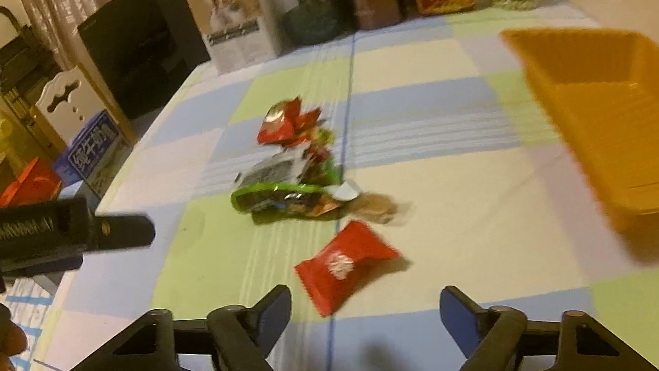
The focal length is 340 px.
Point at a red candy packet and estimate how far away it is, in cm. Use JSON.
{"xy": [329, 276], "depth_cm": 22.4}
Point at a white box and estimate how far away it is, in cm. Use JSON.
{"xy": [232, 7], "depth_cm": 49.9}
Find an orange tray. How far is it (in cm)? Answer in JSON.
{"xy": [649, 133], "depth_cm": 25.4}
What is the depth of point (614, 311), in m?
0.168
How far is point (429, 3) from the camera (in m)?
0.537
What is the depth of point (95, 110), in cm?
110.7
